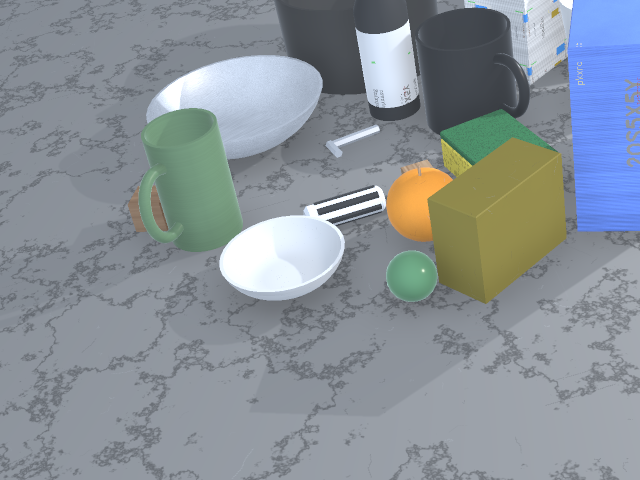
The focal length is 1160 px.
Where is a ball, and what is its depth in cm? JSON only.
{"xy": [411, 276], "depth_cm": 87.9}
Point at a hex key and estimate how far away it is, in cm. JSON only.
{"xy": [350, 139], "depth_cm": 111.4}
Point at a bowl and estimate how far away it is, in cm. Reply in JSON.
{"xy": [247, 99], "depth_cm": 120.6}
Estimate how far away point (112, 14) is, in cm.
148.2
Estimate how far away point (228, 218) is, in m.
1.006
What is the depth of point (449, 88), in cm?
106.1
